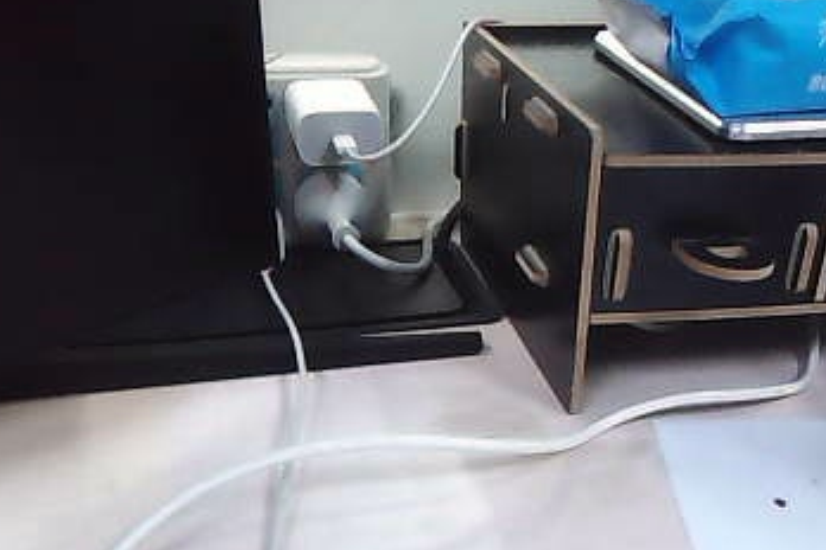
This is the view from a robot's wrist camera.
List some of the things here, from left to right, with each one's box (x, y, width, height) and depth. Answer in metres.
1. white power strip: [266, 52, 126, 192], 0.553 m
2. white power adapter: [282, 78, 103, 88], 0.525 m

